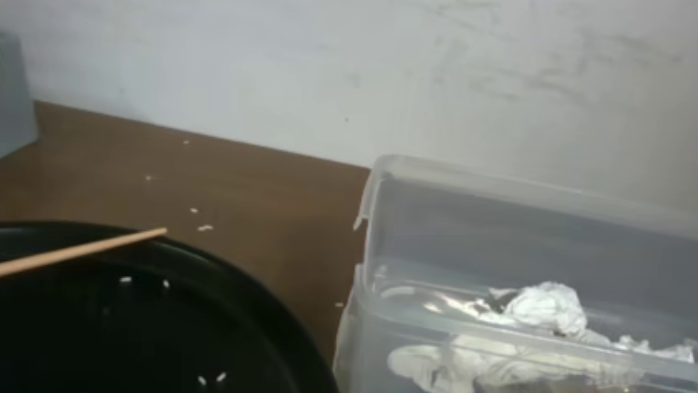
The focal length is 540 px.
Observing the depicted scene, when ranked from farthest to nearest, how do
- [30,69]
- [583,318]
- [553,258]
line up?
[30,69], [553,258], [583,318]

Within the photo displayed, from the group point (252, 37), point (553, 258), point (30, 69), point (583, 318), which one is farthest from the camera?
point (30, 69)

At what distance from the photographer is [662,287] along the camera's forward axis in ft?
1.35

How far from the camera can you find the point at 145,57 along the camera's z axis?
0.62 meters

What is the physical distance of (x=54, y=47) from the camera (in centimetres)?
63.1

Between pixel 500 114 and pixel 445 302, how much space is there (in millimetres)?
260

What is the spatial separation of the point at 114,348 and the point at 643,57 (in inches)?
21.18

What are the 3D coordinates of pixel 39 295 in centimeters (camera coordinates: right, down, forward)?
(-20.2, 6.5, 35.3)

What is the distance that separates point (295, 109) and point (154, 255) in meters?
0.28

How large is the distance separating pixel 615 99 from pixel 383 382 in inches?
17.19

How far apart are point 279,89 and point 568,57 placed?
0.31 meters

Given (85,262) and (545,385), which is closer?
(545,385)

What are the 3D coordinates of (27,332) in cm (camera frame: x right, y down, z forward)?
(-19.2, 8.2, 32.3)

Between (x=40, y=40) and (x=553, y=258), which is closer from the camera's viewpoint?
(x=553, y=258)

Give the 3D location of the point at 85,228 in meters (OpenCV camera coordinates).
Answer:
(-0.192, 0.024, 0.398)

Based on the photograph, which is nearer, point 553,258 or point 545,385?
point 545,385

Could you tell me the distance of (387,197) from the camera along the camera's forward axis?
389mm

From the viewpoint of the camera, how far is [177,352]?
1.065 feet

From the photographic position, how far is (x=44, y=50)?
2.082 feet

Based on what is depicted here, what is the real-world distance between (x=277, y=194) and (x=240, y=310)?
20.1cm

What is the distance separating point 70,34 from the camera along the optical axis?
2.036 ft

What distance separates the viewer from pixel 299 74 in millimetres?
601

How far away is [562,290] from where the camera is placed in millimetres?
404
